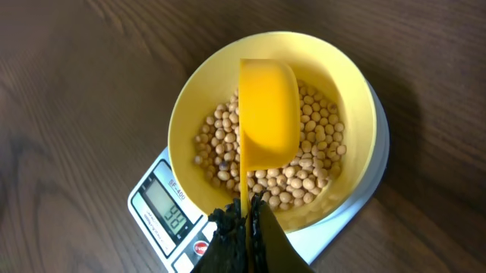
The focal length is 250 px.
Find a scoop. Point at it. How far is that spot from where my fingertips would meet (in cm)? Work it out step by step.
Where the fingertips would meet: pixel (240, 225), depth ≈ 9.5 cm
Scoop: pixel (267, 106), depth ≈ 11.7 cm
Forward = object depth − fingertip depth = 11.7 − 9.5 = 2.2 cm
Right of the fingertips ≈ 1.3 cm
Down from the fingertips ≈ -4.8 cm
Total distance = √(forward² + right² + down²) = √(2.2² + 1.3² + (-4.8)²) = 5.4 cm
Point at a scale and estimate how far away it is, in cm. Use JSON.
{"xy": [152, 189], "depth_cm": 22.8}
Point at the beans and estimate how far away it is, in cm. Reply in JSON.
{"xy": [315, 144], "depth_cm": 16.3}
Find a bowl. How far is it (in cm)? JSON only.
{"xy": [186, 114], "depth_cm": 18.0}
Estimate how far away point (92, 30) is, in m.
0.369
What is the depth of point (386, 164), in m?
0.187
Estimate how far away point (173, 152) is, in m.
0.165
